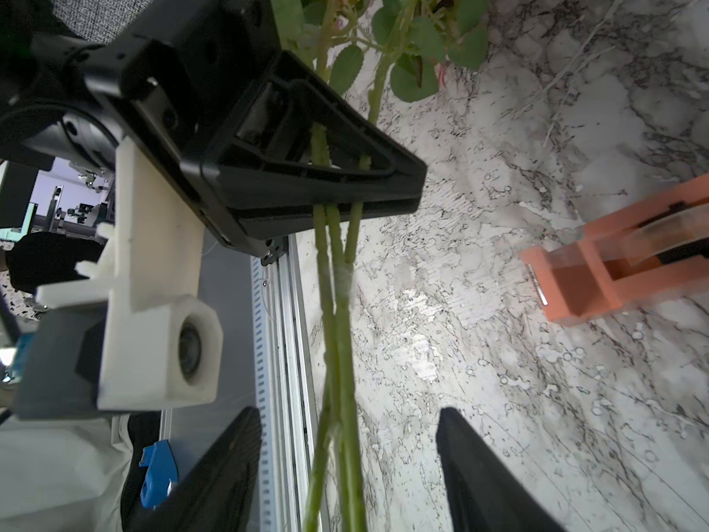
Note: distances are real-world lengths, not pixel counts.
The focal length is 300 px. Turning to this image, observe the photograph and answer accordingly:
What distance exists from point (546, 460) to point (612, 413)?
53mm

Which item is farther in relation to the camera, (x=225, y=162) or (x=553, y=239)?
(x=553, y=239)

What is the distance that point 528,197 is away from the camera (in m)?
0.253

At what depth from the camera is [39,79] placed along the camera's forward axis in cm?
11.2

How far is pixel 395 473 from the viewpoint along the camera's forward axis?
11.36 inches

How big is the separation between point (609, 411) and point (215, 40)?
11.22 inches

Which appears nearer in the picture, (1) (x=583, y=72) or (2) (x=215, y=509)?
(2) (x=215, y=509)

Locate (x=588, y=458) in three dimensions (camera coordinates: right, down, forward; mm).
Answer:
(153, 117, 199)

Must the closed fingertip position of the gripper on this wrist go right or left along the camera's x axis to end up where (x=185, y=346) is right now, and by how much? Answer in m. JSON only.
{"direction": "left", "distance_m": 0.060}

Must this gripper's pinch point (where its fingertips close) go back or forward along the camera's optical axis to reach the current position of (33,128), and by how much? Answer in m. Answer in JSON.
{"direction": "forward", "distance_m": 0.029}

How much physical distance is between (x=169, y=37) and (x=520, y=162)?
26.8 centimetres

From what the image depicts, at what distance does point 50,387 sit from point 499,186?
1.006ft

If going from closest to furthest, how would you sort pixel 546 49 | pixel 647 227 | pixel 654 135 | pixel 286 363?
pixel 647 227 < pixel 654 135 < pixel 546 49 < pixel 286 363

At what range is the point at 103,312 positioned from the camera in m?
0.100

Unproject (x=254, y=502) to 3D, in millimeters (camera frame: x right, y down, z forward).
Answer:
(-141, 309, 422)

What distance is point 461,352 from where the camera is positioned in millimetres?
267

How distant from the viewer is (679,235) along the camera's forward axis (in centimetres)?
14.8

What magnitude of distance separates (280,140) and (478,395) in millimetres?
238

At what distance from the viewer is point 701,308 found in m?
0.178

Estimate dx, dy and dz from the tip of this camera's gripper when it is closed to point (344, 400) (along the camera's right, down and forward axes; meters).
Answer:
(-0.003, -0.004, 0.009)

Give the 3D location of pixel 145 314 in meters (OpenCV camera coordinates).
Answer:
(-0.069, 0.015, 0.097)

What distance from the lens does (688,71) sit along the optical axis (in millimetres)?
199

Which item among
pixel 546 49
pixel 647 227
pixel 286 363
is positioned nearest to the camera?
pixel 647 227

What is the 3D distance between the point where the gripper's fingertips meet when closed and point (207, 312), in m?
0.068

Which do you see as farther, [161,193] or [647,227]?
[647,227]

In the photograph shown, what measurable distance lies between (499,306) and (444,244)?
7.6 cm

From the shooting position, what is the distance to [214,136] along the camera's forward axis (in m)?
0.106
